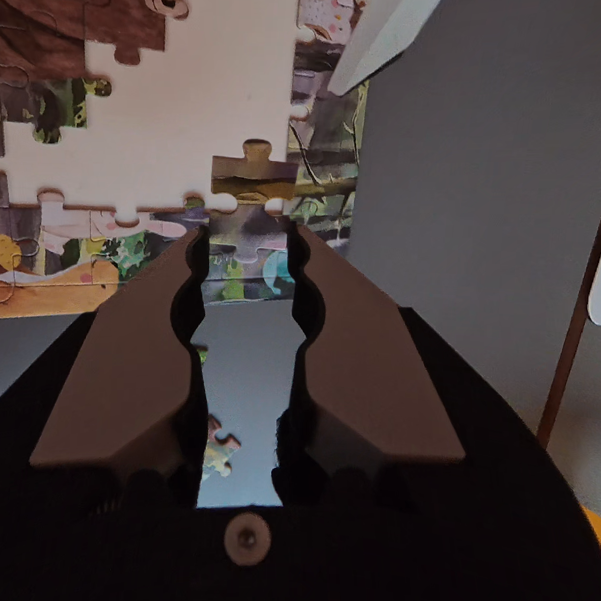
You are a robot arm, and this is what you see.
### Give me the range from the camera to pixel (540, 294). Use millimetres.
Looks like 331 mm.

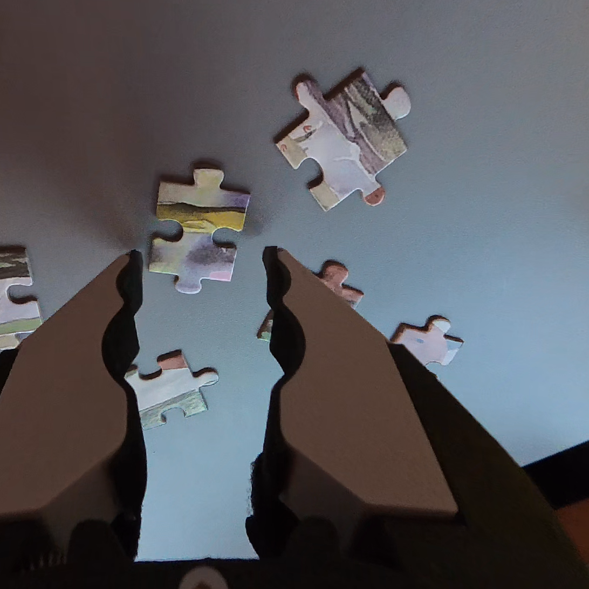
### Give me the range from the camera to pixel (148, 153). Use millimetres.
Looks like 134 mm.

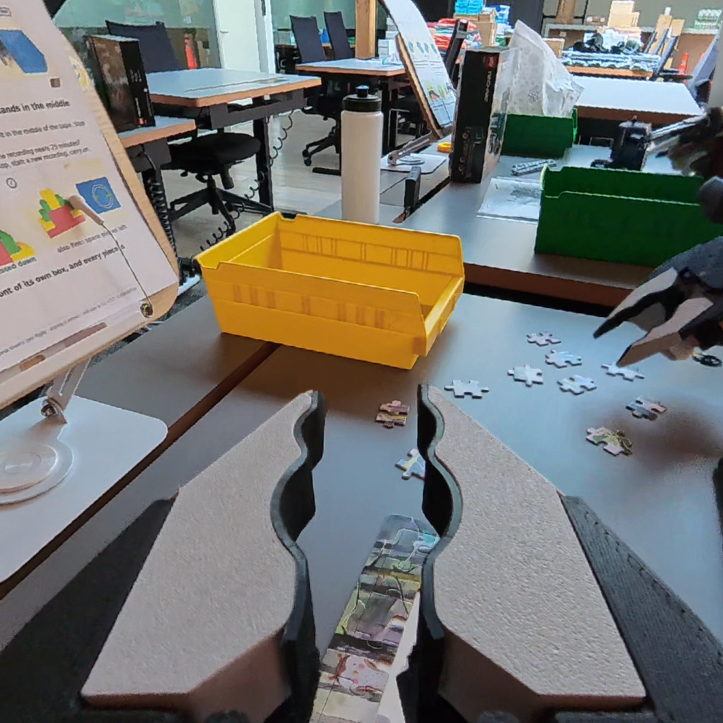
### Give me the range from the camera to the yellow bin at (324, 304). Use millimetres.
Looks like 629 mm.

